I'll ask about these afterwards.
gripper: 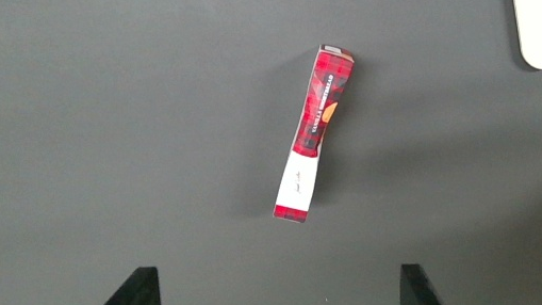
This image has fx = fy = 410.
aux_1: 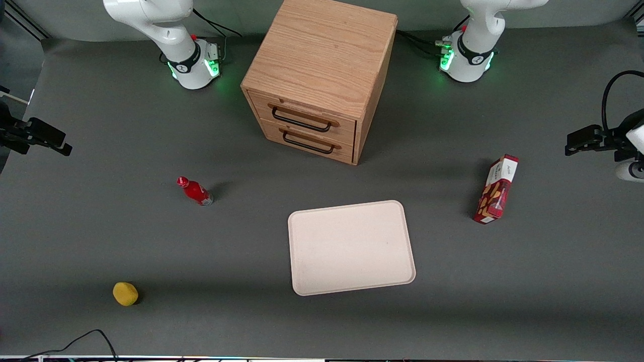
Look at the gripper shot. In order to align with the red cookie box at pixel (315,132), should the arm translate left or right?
Right
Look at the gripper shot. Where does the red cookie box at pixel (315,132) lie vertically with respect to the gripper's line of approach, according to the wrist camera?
0.1 inches up
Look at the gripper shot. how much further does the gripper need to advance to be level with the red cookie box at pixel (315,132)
Roughly 12.6 inches
